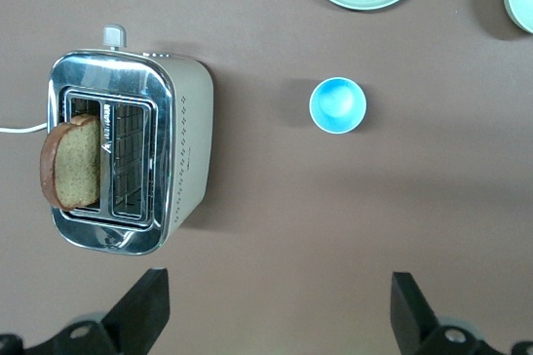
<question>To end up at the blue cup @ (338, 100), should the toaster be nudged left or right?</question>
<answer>Right.</answer>
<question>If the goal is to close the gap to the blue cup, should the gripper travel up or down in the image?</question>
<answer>Up.</answer>
